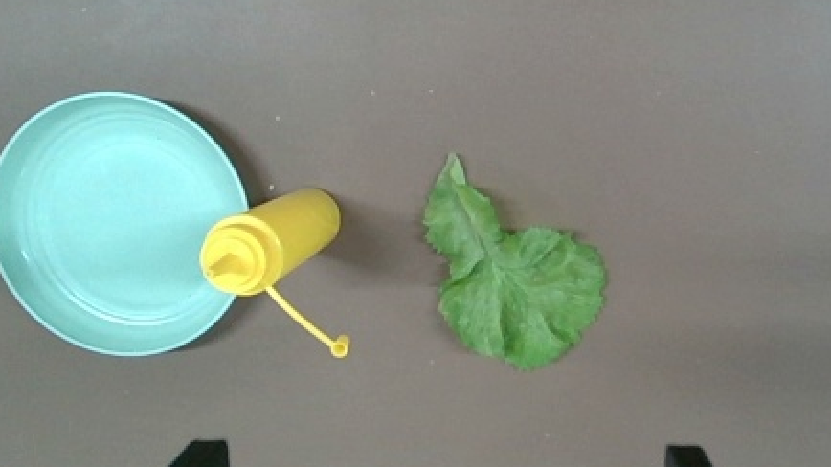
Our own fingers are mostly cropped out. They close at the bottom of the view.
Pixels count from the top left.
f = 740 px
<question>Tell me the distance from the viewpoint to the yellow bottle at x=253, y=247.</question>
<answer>41 centimeters</answer>
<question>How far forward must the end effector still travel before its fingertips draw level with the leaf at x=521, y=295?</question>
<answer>39 centimeters</answer>
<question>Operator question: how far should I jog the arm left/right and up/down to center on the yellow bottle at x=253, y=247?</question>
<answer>left by 13 centimeters, up by 0 centimeters</answer>
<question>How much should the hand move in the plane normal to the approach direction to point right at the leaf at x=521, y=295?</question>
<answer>right by 3 centimeters, down by 6 centimeters</answer>
